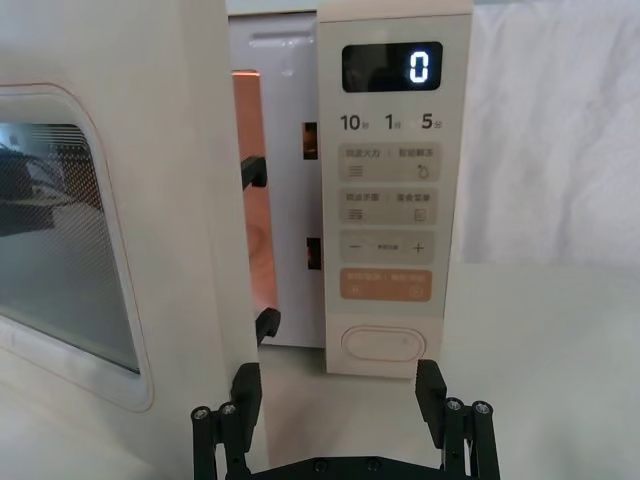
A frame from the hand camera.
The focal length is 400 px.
Need depth of the button from the camera.
Approximately 27.3 cm

What is the true length of the button, not its size in pixels?
Approximately 5.8 cm

